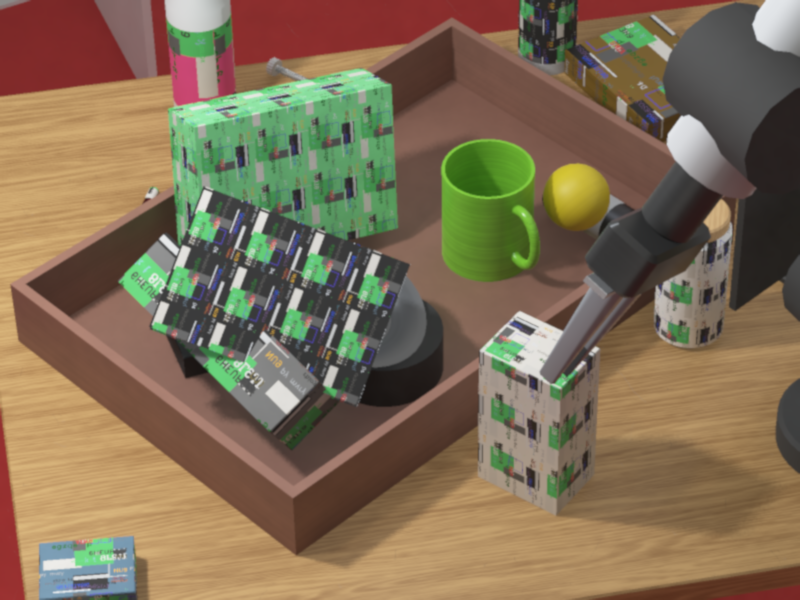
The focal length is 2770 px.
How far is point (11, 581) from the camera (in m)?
3.641
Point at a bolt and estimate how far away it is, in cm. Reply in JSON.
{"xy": [278, 69], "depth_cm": 300.4}
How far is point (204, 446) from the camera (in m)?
2.522
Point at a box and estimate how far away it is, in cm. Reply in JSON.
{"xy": [535, 416], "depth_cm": 246.0}
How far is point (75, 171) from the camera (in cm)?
289.9
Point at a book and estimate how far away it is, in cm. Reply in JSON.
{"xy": [279, 291], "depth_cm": 255.2}
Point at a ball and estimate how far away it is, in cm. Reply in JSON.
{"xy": [576, 197], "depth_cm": 271.6}
